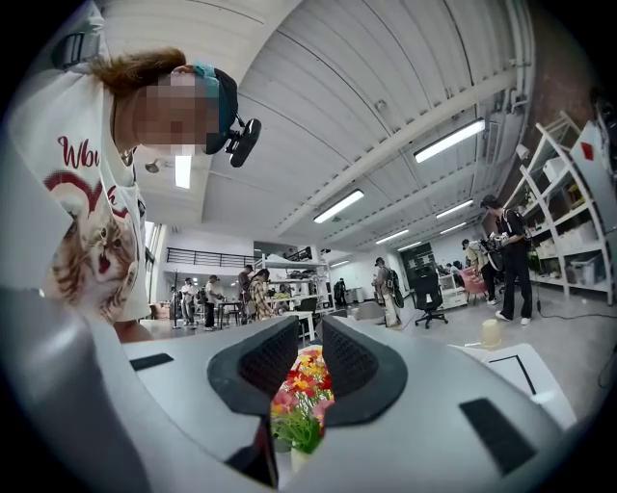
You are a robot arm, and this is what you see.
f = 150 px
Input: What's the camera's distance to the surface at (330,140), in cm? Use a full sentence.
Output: The estimated depth of the surface at (330,140) from the camera is 175.6 cm.
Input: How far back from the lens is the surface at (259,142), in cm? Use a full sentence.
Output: In this image, the depth of the surface at (259,142) is roughly 163.9 cm.
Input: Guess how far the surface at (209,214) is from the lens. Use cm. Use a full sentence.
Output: Along the camera's viewing axis, the surface at (209,214) is 288.2 cm out.
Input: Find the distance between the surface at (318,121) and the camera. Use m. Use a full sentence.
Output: The camera sees the surface at (318,121) at a depth of 1.485 m.
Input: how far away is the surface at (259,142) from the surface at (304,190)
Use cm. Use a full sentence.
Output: The surface at (304,190) and the surface at (259,142) are 124.5 cm apart.
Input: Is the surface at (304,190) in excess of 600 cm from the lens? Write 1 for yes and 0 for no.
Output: 0
